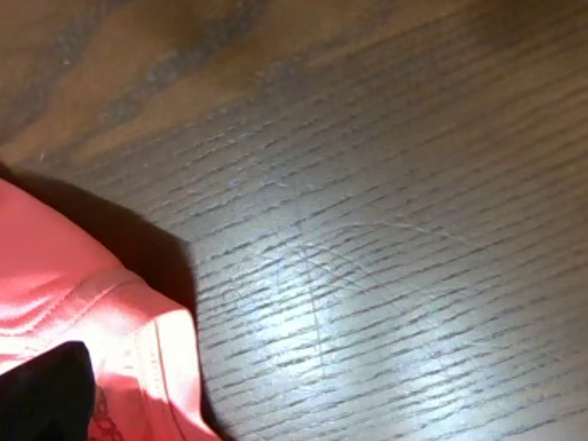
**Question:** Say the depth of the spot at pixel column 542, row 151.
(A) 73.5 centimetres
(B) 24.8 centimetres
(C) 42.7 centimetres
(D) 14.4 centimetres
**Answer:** D

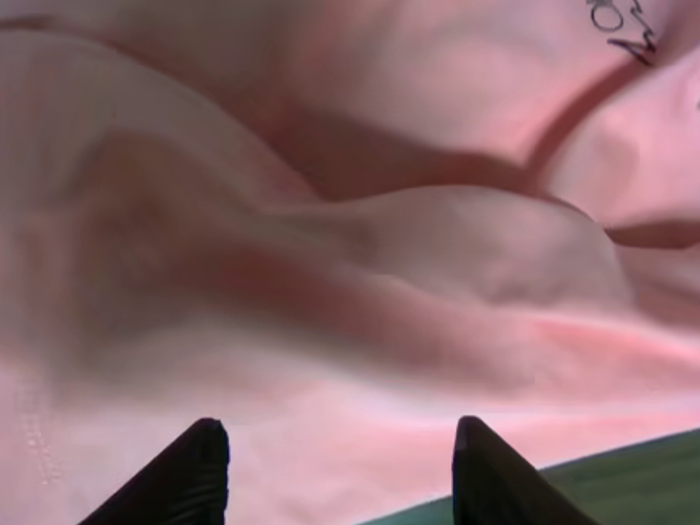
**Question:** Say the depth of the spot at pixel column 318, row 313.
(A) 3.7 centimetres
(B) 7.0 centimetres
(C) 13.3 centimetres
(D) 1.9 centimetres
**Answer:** C

